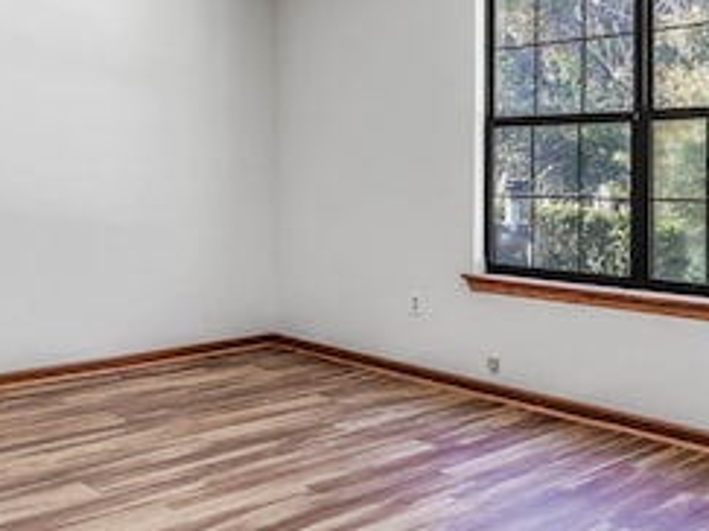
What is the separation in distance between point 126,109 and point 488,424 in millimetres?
2606

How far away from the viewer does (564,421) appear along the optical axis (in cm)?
443

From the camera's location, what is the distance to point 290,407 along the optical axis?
450 cm

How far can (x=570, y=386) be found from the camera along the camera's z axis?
4552 mm

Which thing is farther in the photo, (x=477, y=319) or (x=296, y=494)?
(x=477, y=319)

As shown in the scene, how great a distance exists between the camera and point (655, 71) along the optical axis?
14.0ft

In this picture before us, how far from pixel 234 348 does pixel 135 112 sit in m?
1.66

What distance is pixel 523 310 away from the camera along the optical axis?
4.70 meters

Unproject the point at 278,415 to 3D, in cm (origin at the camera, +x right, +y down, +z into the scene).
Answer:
(-38, 69, 433)

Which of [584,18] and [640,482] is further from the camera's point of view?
[584,18]

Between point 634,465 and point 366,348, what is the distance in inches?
78.2

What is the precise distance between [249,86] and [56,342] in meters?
2.06

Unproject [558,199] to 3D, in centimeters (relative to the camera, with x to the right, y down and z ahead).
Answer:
(99, -35, 471)

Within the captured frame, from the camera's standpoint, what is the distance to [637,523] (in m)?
3.23

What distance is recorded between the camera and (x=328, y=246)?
567 cm

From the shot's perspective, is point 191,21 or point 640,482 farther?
point 191,21

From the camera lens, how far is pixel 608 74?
14.6ft

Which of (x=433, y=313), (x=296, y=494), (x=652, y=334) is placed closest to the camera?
(x=296, y=494)

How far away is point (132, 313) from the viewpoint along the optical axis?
206 inches

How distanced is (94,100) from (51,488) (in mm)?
2419

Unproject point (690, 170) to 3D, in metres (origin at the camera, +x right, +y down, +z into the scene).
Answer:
(1.45, -0.44, 4.21)

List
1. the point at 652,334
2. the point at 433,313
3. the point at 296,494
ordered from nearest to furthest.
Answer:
the point at 296,494 → the point at 652,334 → the point at 433,313

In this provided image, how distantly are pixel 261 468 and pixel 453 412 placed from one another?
123cm
